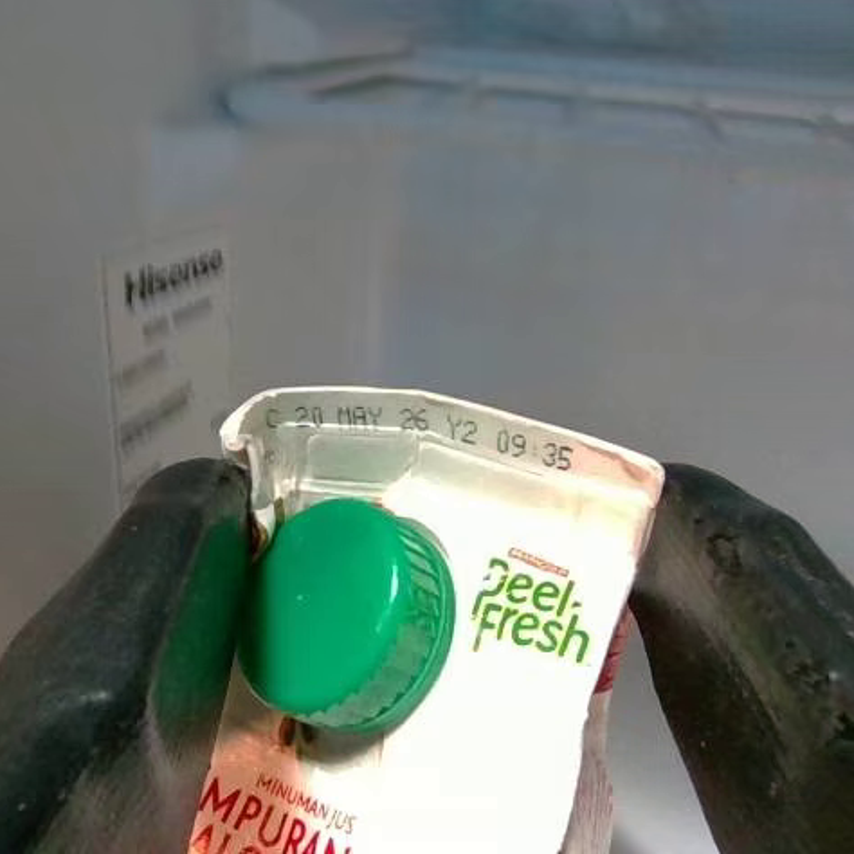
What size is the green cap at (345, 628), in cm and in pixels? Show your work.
Physical size ≈ 2.5 cm
Edges: (308, 723), (392, 514)
Size in pixels = sqrt((392 - 308)^2 + (723 - 514)^2) = 225 px
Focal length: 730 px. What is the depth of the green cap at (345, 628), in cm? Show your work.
Depth = focal length * physical size / size in pixels = 730 * 2.5 / 225 = 8.1 cm
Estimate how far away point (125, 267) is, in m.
0.113
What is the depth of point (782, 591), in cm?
6.4
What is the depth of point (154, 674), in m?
0.060
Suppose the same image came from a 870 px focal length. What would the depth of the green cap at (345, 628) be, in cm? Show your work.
Depth = focal length * physical size / size in pixels = 870 * 2.5 / 225 = 9.7 cm
